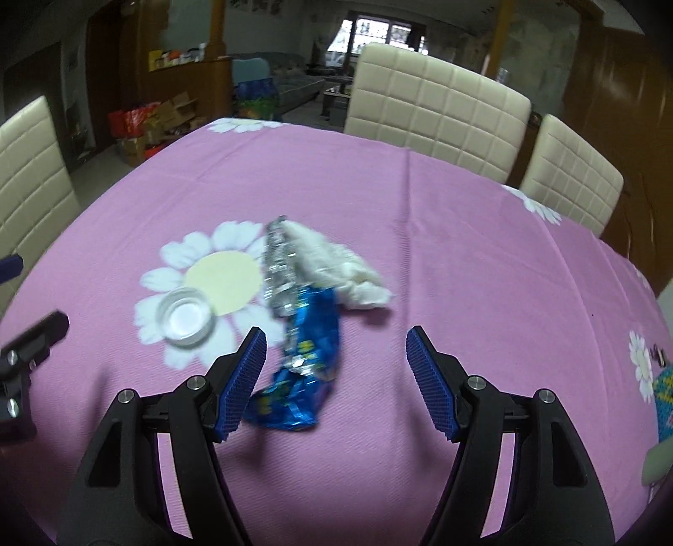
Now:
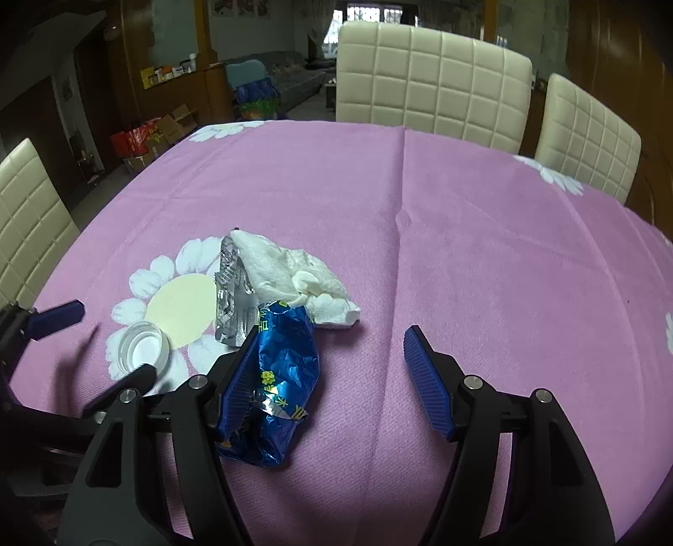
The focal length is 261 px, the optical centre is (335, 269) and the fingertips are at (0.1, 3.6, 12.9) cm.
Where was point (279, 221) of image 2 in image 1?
[310, 216]
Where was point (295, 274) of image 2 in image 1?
[344, 264]
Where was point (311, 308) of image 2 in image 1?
[359, 292]
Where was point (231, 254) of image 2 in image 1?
[279, 240]
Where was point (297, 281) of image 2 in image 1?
[347, 270]
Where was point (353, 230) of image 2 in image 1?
[374, 231]
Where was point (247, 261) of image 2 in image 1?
[303, 249]
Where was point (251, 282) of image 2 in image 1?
[305, 267]
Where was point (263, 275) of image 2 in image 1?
[321, 263]
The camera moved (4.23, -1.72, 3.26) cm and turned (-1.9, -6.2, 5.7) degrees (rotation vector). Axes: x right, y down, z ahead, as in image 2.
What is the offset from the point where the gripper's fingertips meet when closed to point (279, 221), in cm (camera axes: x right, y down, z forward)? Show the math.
Match in image 1: (310, 216)
Lens distortion: small
With the camera's turn undone = (310, 216) rotated by (1.9, 6.2, -5.7) degrees = (333, 209)
Disparity in x = 333 − 279 = 54 px
Pixels from centre = 333 − 335 = -2 px
Depth = (focal length × move right − pixels from centre × move ahead) ÷ disparity = (261 × 4.23 − (-2) × 3.26) ÷ 54 = (1104.03 − (-6.52)) ÷ 54 = 1110.55 ÷ 54 = 20.6 cm
Right of the camera = (x − centre x) × depth ÷ focal length = (279 − 335) × 20.6 ÷ 261 = -4.4 cm
Down from the camera = (y − centre y) × depth ÷ focal length = (221 − 269) × 20.6 ÷ 261 = -3.8 cm
Offset = (right, down, depth) − fingertips = (-4.4, -3.8, 20.6) − (0.1, 3.6, 12.9) = (-4.5, -7.4, 7.7) cm
Is that point where the fingertips would close? no
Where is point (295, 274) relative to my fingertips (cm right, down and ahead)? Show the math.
Match in image 1: (344, 264)
Lens distortion: small
With the camera's turn undone = (344, 264) rotated by (1.9, 6.2, -5.7) degrees = (371, 253)
Disparity in x = 371 − 295 = 76 px
Pixels from centre = 371 − 335 = 36 px
Depth = (focal length × move right − pixels from centre × move ahead) ÷ disparity = (261 × 4.23 − 36 × 3.26) ÷ 76 = (1104.03 − 117.36) ÷ 76 = 986.67 ÷ 76 = 13.0 cm
Right of the camera = (x − centre x) × depth ÷ focal length = (295 − 335) × 13.0 ÷ 261 = -2.0 cm
Down from the camera = (y − centre y) × depth ÷ focal length = (274 − 269) × 13.0 ÷ 261 = 0.2 cm
Offset = (right, down, depth) − fingertips = (-2.0, 0.2, 13.0) − (0.1, 3.6, 12.9) = (-2.1, -3.4, 0.1) cm
Is that point where the fingertips would close? no
